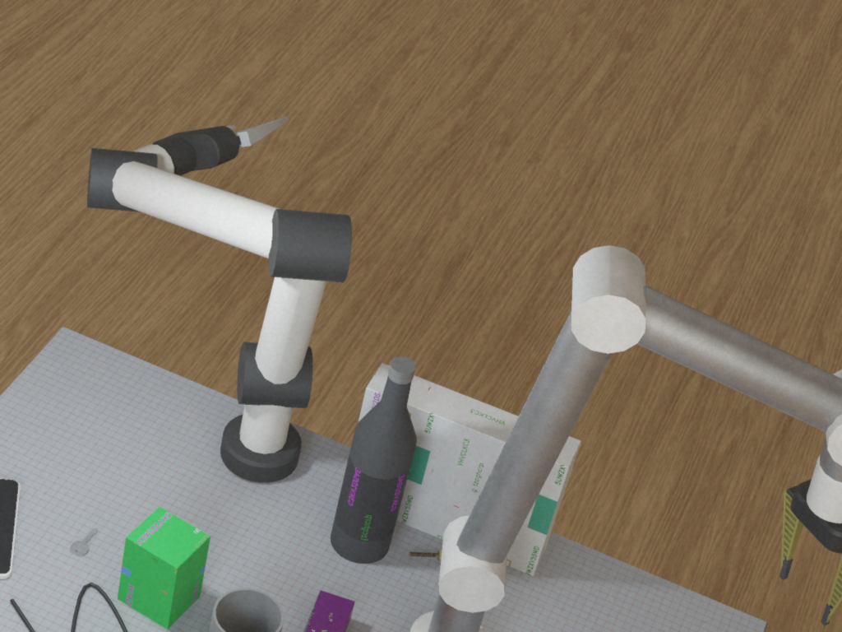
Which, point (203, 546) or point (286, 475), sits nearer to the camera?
point (203, 546)

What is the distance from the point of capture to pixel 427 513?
2.566 m

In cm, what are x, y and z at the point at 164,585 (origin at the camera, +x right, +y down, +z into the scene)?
(-29.7, 31.2, 234.7)

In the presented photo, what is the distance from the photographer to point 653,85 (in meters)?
4.782

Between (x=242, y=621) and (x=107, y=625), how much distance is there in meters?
0.158

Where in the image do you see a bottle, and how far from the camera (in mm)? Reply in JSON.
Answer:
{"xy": [377, 472], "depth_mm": 2425}

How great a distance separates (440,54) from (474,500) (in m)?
2.337

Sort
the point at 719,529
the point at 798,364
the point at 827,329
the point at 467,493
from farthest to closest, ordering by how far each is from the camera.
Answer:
the point at 827,329 > the point at 719,529 > the point at 467,493 > the point at 798,364

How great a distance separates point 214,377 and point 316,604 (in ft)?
4.450

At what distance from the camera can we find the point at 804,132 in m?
4.748

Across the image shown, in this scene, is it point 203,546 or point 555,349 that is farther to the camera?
point 203,546

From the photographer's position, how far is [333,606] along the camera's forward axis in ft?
7.927

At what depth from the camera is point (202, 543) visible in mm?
2355

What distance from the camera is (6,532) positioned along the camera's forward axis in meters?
2.445

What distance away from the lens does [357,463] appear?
243.4cm

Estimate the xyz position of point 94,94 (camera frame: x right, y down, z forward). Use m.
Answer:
(-0.697, -0.473, 4.331)

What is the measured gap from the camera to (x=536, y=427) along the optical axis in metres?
2.155

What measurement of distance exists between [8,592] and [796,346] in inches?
84.93
